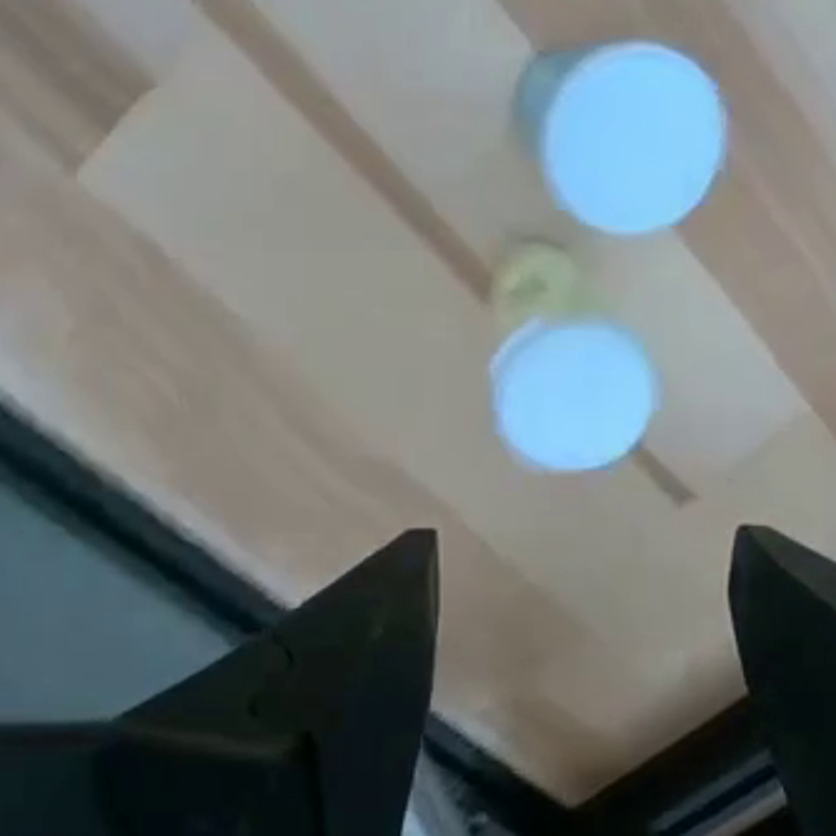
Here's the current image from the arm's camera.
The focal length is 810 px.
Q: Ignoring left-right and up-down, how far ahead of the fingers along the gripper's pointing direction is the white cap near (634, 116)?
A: 28mm along the approach axis.
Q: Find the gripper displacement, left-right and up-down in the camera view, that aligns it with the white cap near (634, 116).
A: Go 7mm to the right and 57mm up.
